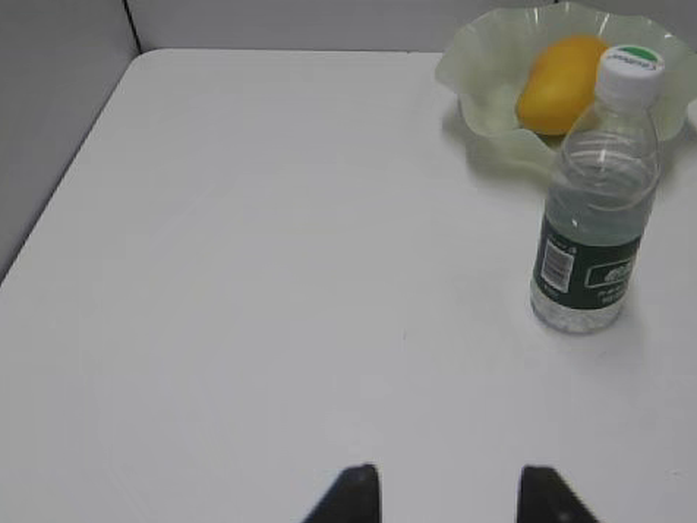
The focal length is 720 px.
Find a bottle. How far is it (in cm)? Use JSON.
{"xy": [601, 194], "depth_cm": 37.8}
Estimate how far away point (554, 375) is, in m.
0.43
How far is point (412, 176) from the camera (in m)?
0.56
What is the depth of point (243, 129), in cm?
60.3
